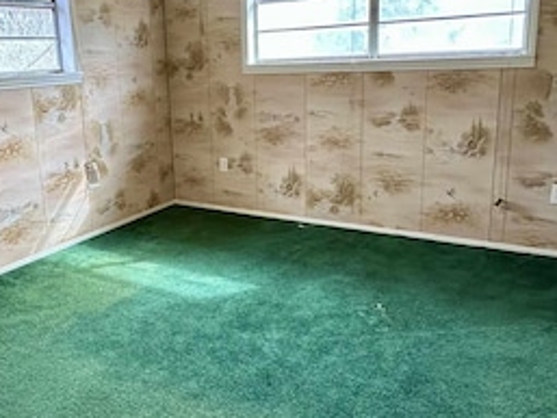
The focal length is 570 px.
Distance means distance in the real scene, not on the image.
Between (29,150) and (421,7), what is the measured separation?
2.57 m

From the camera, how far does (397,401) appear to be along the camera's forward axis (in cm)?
218

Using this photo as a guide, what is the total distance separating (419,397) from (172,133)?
3.06 meters

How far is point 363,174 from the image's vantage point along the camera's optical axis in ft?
13.0

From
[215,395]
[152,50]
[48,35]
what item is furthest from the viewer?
[152,50]

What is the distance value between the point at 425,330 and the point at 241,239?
1528mm

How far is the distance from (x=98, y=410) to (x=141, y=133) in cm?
263

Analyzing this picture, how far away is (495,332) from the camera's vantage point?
2.70 meters

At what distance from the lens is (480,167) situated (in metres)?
3.63

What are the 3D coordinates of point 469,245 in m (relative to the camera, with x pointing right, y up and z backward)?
(1.12, -0.21, -3.74)

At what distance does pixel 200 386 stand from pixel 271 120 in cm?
237

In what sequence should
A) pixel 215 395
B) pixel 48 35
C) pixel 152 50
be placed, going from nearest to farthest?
pixel 215 395
pixel 48 35
pixel 152 50

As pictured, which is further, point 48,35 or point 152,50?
point 152,50

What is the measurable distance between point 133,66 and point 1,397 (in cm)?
267

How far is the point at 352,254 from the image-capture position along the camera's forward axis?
3.61 meters

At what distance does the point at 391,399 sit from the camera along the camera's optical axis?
7.20ft

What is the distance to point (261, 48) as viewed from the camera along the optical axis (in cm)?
411

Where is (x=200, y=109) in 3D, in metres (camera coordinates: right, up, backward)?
(-0.65, 0.80, -4.41)

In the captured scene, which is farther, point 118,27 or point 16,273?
point 118,27

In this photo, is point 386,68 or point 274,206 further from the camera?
point 274,206

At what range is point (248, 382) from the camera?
2.27m

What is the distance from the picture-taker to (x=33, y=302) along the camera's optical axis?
9.44 ft

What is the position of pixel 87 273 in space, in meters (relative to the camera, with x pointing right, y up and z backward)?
(-1.16, -0.38, -3.27)
